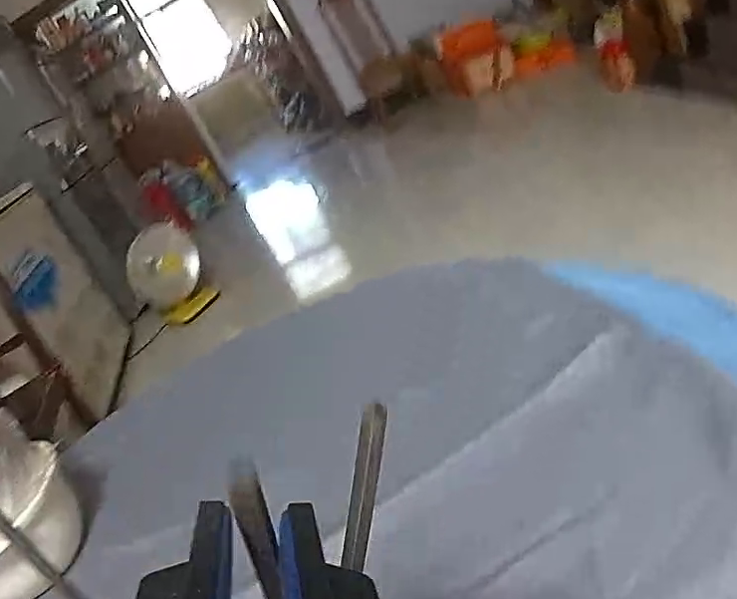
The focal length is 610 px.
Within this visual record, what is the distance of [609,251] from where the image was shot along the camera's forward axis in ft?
5.80

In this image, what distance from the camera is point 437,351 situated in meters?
0.57

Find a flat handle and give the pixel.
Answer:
[255, 535]

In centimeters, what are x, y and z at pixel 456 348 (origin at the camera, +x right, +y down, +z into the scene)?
(8.1, 4.3, 55.7)

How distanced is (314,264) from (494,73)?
2.18 meters

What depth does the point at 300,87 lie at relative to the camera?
4.63 m

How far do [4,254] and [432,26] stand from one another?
142.96 inches

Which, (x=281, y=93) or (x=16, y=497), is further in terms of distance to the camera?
(x=281, y=93)

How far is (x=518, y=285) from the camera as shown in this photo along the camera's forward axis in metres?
0.60

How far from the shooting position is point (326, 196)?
3453mm

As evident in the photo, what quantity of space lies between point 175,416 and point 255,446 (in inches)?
6.31

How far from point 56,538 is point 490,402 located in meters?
0.39

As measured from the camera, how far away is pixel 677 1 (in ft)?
8.26

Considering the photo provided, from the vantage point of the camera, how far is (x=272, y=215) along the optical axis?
3574 millimetres

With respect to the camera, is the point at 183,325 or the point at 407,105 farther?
the point at 407,105

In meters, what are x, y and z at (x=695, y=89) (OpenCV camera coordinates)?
(1.586, -1.002, 2.497)

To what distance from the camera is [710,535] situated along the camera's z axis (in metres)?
0.29

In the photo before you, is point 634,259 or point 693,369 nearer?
point 693,369
